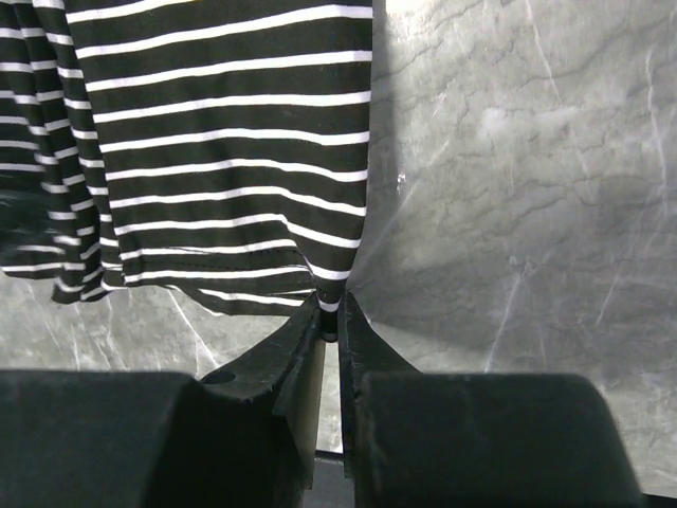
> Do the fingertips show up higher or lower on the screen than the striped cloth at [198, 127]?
In the picture, the fingertips appear lower than the striped cloth at [198, 127].
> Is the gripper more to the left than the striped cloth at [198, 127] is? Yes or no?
no
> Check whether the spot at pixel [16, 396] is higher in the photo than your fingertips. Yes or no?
No.
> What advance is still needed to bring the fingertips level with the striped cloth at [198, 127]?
Looks like 33 millimeters.
